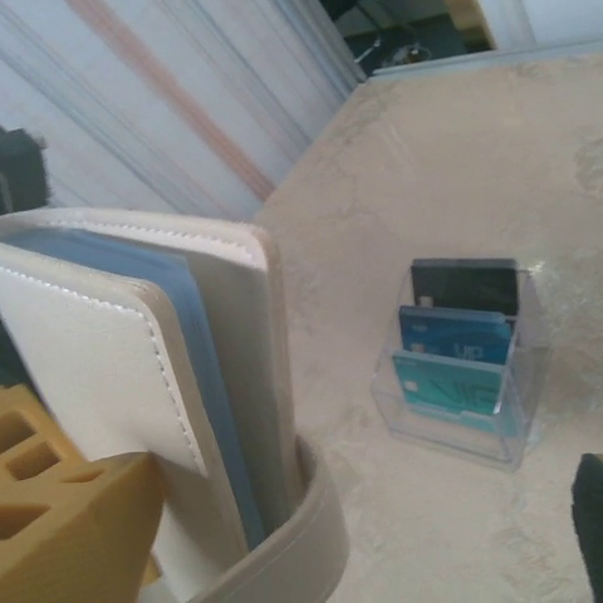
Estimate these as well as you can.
Right or left? Which way must the beige card holder at (97, 336) be moved for it to appear horizontally centred in the photo? right
The beige card holder at (97, 336) stays put while the case at (435, 427) is moved to it. Is that move closer to the camera or farther from the camera? closer
Down or up in the picture: which way must the beige card holder at (97, 336) go to end up at the case at (435, 427)? down
which direction should the gripper slide sideways so it gets farther from the case at (435, 427)? left
